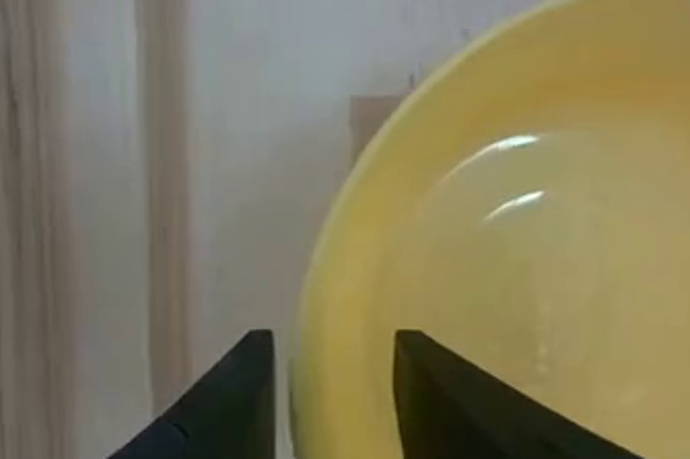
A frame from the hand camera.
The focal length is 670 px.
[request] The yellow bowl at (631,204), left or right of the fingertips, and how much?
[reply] right 62 mm
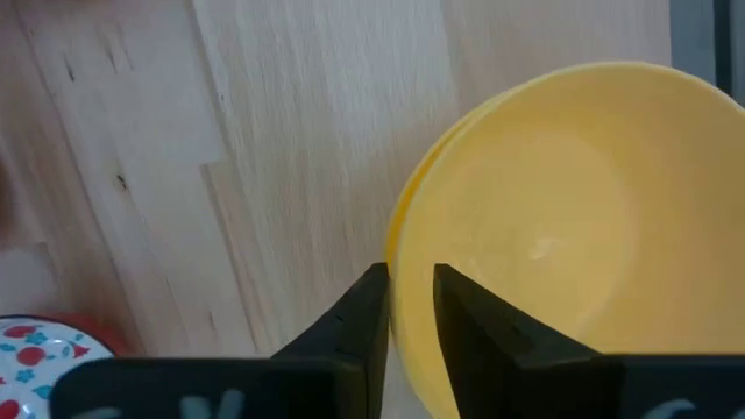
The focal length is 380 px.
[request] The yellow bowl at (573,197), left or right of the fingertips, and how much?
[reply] right 62 mm
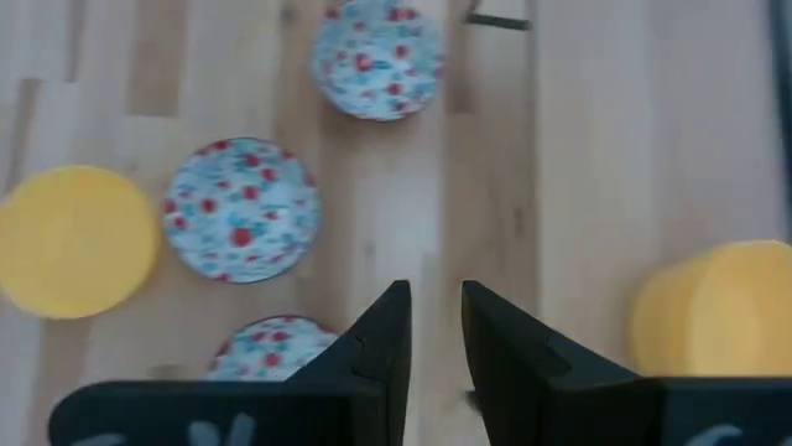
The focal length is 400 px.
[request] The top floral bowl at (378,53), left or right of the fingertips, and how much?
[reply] left 31 mm
